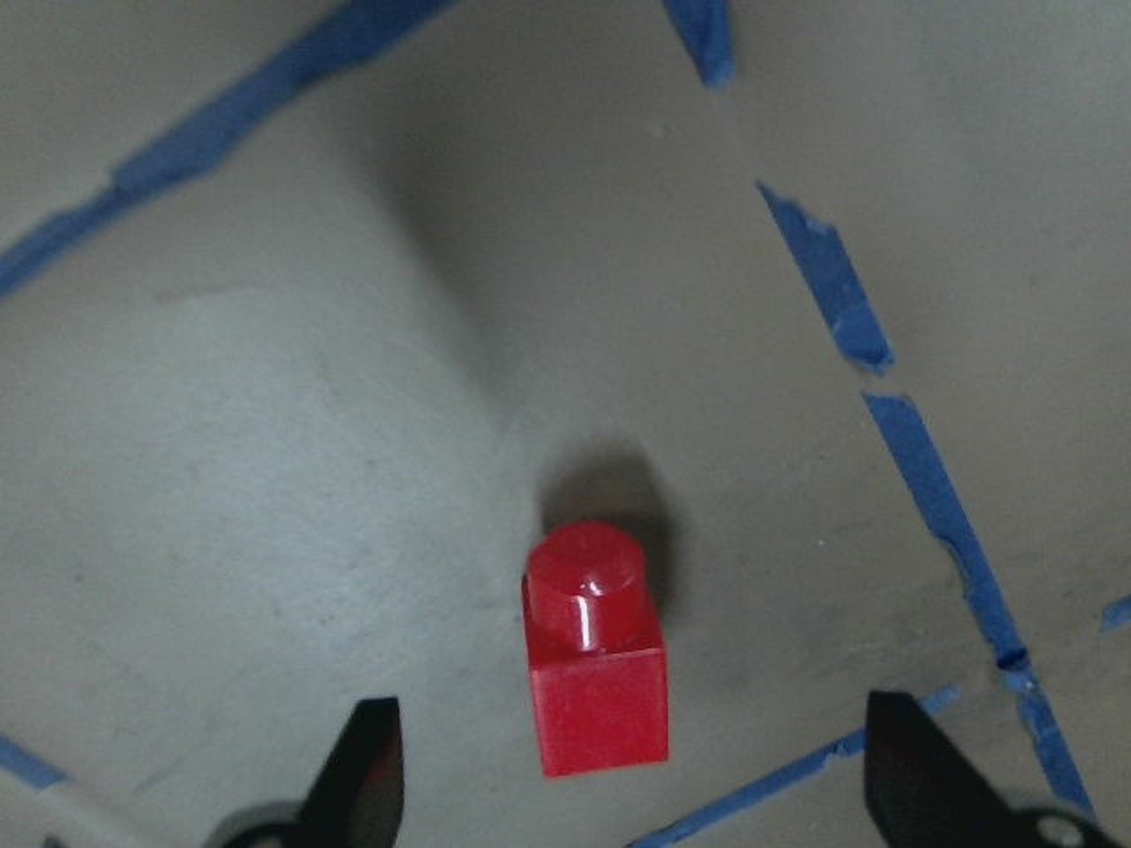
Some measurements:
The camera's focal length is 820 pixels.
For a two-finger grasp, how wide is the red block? 3.0 centimetres
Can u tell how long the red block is 6.0 centimetres
